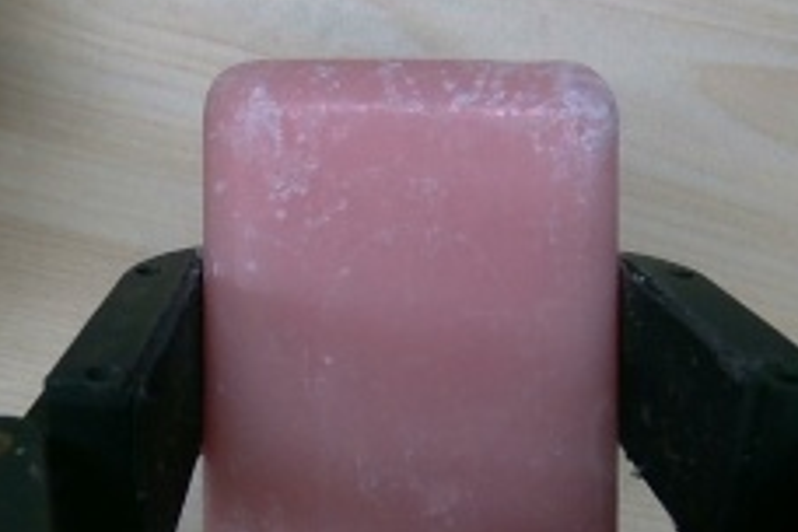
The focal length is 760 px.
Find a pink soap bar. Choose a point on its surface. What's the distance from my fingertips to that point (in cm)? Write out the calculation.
Where the fingertips would meet: pixel (398, 302), depth ≈ 11.2 cm
Pink soap bar: pixel (414, 176), depth ≈ 7.9 cm
Ahead = object depth − fingertip depth = 7.9 − 11.2 = -3.3 cm
Right of the fingertips ≈ -0.1 cm
Down from the fingertips ≈ -1.5 cm
Distance = √(ahead² + right² + down²) = √((-3.3)² + (-0.1)² + (-1.5)²) = 3.6 cm
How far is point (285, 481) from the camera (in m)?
0.079
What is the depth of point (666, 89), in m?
0.170
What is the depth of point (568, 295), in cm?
8.0
